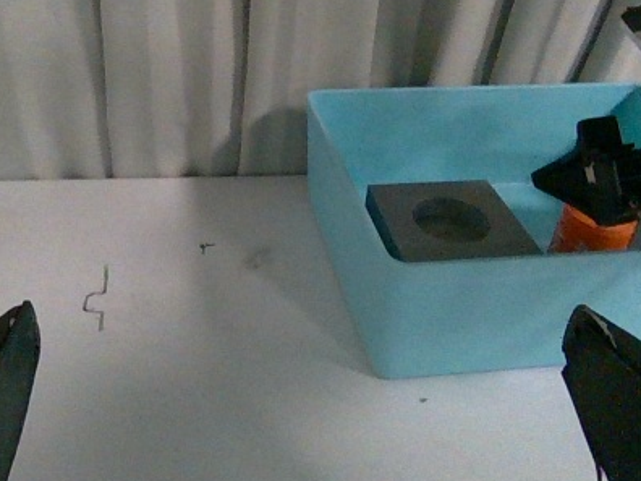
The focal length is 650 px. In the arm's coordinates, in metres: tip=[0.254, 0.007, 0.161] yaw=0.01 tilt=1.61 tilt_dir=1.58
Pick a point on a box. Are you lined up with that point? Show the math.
Box: pixel (489, 303)
Spot straight below the gripper: below the image
Error right in the image ~ 0.148 m
Error up in the image ~ 0.218 m
Image right, in the arm's axes = (cos(yaw), sin(yaw)) = (cos(0.01), sin(0.01)) = (1.000, 0.010)
Image up, in the arm's axes = (-sin(yaw), cos(yaw)) = (-0.010, 1.000)
Move = error right * image right + error up * image up = 0.148 * (1.000, 0.010) + 0.218 * (-0.010, 1.000) = (0.146, 0.219) m
Goal = tip + move = (0.254, 0.007) + (0.146, 0.219) = (0.400, 0.226) m
Length of the move = sqrt(0.146**2 + 0.219**2) = 0.263 m
Lined up (within 0.02 m)? 0.263 >= 0.02, so no
